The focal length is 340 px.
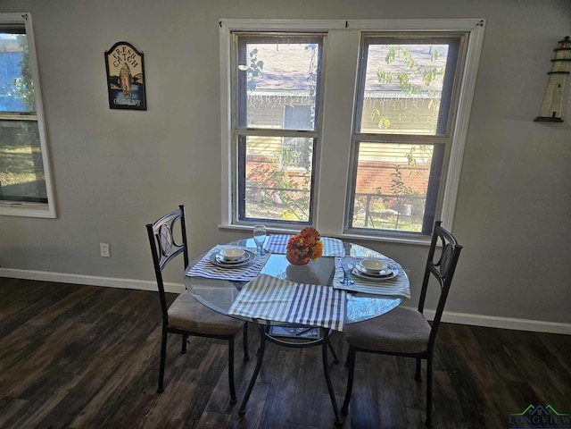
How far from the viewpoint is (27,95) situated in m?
2.60

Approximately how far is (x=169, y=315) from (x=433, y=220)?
6.05 ft

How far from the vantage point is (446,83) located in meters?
2.19

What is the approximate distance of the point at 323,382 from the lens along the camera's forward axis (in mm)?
1864

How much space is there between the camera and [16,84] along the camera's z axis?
260 cm

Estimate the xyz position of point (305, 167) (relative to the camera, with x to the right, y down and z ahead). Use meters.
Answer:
(0.15, -0.34, 2.46)

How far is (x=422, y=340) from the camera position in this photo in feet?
5.16

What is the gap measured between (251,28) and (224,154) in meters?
0.84

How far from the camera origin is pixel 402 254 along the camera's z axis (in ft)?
7.95

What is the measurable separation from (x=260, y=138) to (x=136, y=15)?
3.78 feet

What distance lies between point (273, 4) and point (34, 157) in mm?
2225

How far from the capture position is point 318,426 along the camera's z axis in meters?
1.58

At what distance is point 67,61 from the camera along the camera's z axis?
2422mm

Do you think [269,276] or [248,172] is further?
[248,172]

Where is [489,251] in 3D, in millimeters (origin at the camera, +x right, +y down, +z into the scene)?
(1409, 256, 2332)

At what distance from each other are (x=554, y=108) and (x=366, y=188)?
3.89 feet

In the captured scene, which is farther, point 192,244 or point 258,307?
point 192,244

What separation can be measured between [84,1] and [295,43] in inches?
58.0

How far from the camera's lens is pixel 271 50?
2.28m

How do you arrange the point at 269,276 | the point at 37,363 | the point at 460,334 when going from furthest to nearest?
the point at 460,334, the point at 37,363, the point at 269,276

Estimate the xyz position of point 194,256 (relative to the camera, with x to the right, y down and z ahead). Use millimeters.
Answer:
(-717, 329, 2672)

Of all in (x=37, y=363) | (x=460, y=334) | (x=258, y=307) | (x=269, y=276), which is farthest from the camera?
(x=460, y=334)

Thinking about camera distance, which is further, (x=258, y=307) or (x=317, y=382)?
(x=317, y=382)
